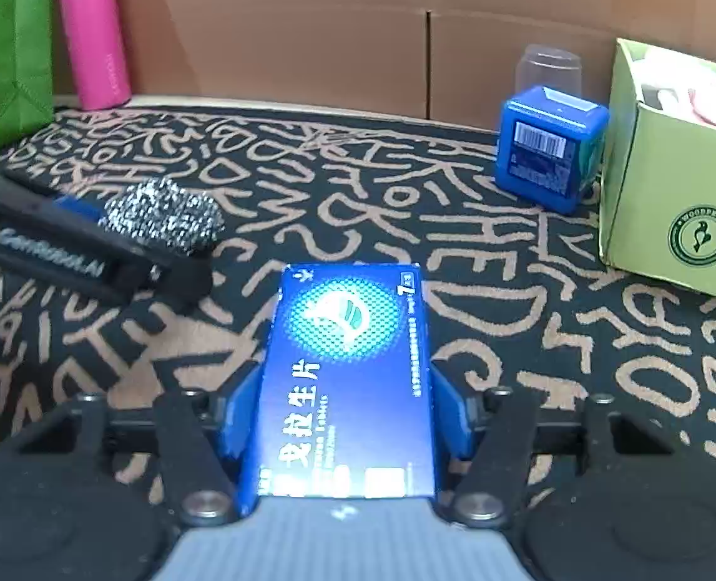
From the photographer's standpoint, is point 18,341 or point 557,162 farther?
point 557,162

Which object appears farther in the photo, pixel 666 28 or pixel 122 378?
pixel 666 28

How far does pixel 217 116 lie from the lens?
37.6 centimetres

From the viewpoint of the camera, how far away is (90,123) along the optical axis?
0.392 metres

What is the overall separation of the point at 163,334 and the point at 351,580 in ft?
0.522

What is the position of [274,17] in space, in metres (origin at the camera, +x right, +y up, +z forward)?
(-0.071, 0.235, 0.349)

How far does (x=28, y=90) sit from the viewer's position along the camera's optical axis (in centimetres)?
36.2

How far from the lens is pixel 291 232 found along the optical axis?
237 millimetres

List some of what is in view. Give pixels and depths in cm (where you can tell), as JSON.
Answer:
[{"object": "clear plastic cup", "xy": [548, 69]}, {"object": "barcode", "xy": [551, 150], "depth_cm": 22.8}, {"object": "flat blue medicine box", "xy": [351, 378]}, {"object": "pink bottle", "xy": [93, 25], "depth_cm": 36.9}, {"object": "scrubber", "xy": [164, 225], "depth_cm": 20.2}]

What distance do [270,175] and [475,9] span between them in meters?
0.195

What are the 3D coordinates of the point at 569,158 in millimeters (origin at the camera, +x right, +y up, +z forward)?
(114, 69, 224)

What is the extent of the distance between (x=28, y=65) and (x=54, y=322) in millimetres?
358

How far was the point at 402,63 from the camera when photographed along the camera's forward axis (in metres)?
0.340

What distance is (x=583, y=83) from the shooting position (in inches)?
11.52

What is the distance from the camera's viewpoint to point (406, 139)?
1.056 ft

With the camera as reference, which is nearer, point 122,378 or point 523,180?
point 122,378

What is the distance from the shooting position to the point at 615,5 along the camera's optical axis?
244 mm

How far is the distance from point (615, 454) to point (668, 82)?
287mm
